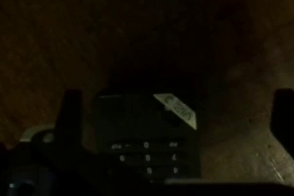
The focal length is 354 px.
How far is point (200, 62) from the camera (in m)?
0.196
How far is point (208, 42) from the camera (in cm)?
19.3
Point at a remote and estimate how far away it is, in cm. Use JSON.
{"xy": [146, 121], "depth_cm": 18.2}
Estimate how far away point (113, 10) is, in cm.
19.9
